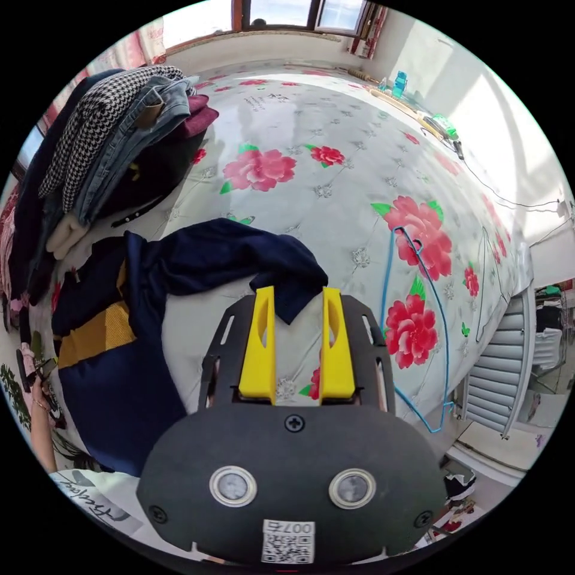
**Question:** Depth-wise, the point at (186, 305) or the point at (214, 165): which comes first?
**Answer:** the point at (186, 305)

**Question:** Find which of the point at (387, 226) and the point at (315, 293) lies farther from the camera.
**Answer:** the point at (387, 226)

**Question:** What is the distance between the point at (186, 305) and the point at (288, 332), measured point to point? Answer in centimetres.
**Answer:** about 15.4 centimeters

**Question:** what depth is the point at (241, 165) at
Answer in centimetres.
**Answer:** about 27.1 centimeters

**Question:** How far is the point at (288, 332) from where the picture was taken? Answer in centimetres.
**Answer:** about 22.5 centimeters

